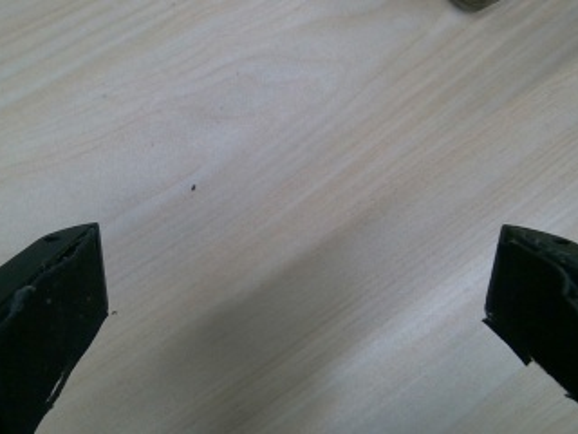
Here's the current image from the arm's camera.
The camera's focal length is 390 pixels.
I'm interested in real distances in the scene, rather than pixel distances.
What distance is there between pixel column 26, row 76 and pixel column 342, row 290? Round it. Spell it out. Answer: fifteen centimetres
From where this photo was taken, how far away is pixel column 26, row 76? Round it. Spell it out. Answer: fifteen centimetres
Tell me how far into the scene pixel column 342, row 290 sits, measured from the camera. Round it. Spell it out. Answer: fourteen centimetres
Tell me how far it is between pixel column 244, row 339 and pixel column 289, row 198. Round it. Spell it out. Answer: five centimetres
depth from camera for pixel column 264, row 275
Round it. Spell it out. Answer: fourteen centimetres
